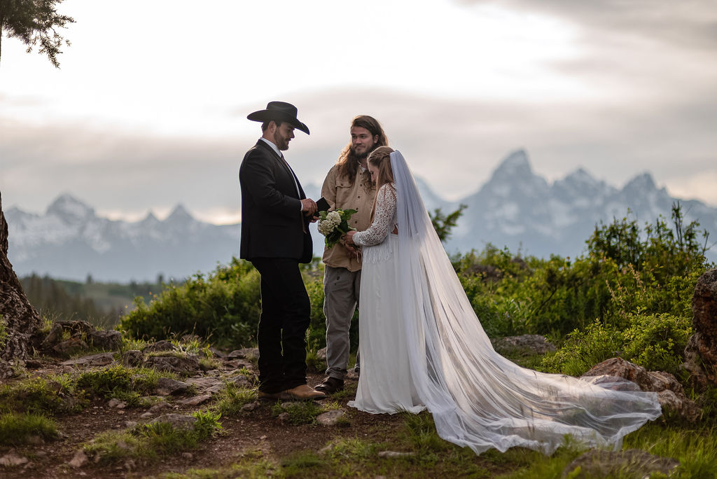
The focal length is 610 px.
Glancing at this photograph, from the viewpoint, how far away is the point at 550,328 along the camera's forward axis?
9617 mm

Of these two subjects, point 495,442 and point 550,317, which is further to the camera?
point 550,317

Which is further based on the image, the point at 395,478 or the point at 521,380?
the point at 521,380

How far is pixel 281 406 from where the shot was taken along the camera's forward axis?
5820mm

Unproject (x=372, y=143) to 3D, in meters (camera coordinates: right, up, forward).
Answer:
(0.14, 1.02, 6.51)

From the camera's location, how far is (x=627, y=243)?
1040 centimetres

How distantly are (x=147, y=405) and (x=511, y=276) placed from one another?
837 cm

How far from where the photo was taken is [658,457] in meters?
4.06

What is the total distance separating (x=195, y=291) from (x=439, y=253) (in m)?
6.92

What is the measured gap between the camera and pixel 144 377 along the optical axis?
6.67m

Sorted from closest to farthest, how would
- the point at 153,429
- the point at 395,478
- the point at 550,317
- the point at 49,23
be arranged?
the point at 395,478 → the point at 153,429 → the point at 49,23 → the point at 550,317

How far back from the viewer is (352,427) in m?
5.36

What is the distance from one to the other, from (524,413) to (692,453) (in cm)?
120

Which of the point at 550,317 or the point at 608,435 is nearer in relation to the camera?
the point at 608,435

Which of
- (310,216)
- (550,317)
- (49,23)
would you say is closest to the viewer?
(310,216)

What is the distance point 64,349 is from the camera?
7.81 metres

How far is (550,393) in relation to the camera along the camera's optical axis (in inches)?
202

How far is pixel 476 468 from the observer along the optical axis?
432 centimetres

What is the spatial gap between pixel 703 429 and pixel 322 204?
4007 mm

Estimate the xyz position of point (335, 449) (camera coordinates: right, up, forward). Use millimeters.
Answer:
(-182, -1630, 4770)

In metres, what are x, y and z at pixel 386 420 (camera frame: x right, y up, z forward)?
(0.25, -1.60, 5.44)

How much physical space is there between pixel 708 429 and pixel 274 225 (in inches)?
161

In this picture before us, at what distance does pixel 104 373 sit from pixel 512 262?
10346 mm
